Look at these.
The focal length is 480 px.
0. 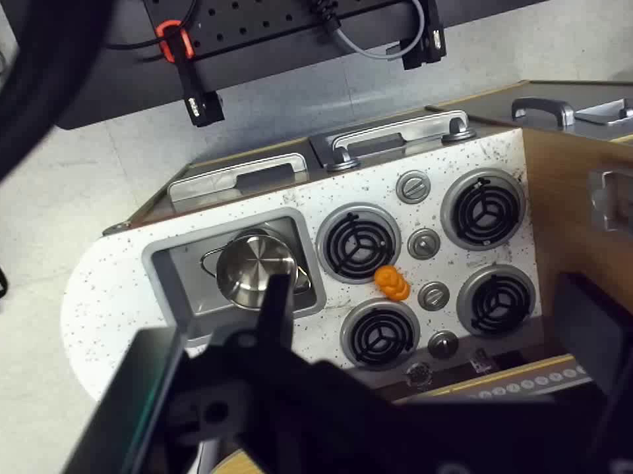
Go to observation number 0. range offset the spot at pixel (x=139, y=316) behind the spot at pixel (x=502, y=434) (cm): 69.3
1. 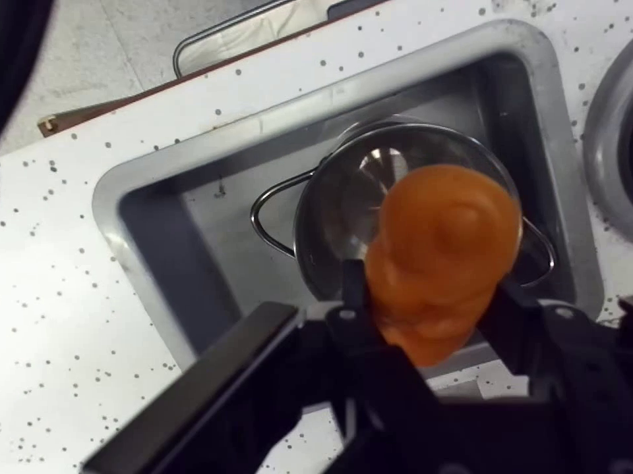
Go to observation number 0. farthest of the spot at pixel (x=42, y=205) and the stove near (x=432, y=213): spot at pixel (x=42, y=205)
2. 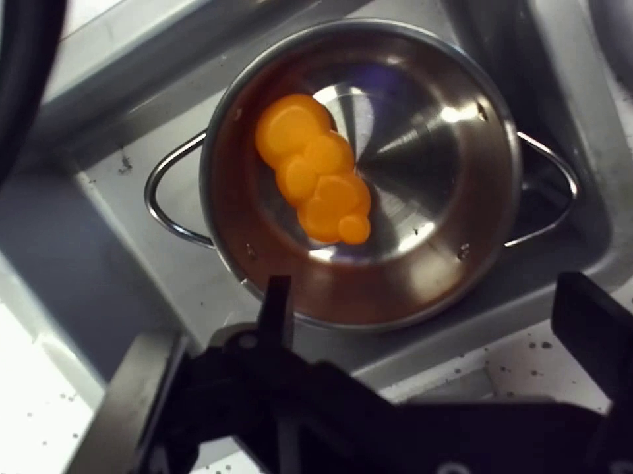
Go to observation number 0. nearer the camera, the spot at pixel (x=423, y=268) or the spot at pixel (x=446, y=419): spot at pixel (x=446, y=419)
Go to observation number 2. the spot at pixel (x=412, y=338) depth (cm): 21.5
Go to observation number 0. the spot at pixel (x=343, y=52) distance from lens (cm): 52.0
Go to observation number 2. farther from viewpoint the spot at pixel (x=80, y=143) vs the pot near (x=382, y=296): spot at pixel (x=80, y=143)
